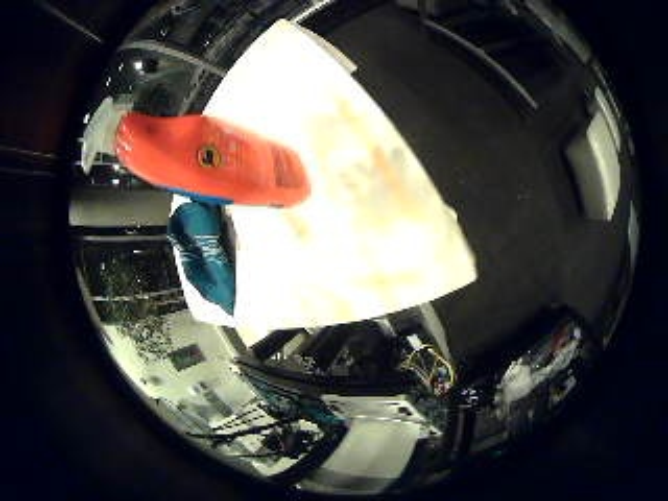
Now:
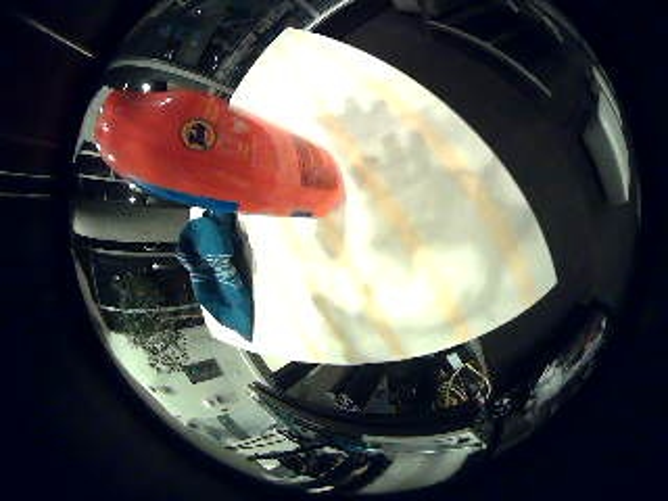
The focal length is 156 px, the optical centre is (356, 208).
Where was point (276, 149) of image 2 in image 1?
[258, 160]
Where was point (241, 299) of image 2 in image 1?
[225, 275]
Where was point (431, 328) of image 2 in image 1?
[370, 298]
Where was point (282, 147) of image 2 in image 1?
[263, 157]
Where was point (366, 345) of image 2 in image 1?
[324, 310]
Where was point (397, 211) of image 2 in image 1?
[347, 207]
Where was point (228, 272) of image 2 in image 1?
[215, 250]
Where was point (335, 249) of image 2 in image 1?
[302, 232]
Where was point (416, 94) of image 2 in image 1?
[375, 111]
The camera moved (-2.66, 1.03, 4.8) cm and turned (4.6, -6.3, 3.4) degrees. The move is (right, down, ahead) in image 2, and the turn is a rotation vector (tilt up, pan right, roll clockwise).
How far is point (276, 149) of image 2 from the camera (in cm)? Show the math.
Same point in image 1: (258, 160)
Lens distortion: too large to triangulate
Depth ~ 9.5 cm
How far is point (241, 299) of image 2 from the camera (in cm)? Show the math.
Same point in image 1: (225, 275)
Lens distortion: too large to triangulate
Depth ~ 22.1 cm
